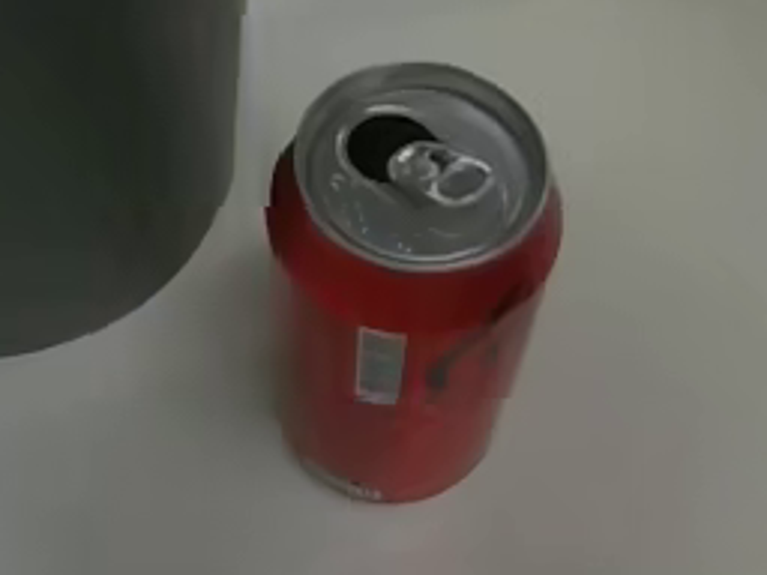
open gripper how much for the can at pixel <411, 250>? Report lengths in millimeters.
60 mm
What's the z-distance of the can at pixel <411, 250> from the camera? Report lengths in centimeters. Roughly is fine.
24 cm
